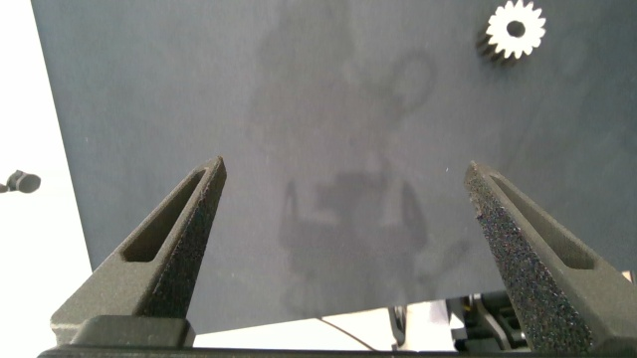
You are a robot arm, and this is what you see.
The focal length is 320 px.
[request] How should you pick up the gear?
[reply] Grip opposite sides gently.
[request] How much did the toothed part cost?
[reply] I can't tell its price from the photo.
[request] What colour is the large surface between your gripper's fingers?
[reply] It is dark grey.
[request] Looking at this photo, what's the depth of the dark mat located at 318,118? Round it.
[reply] ~12 inches.
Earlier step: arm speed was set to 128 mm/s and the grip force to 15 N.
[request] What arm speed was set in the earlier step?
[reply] The arm speed was set to 128 mm/s.
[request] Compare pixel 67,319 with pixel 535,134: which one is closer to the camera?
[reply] Pixel 67,319.
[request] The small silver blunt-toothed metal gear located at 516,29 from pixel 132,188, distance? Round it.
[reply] ~15 inches.
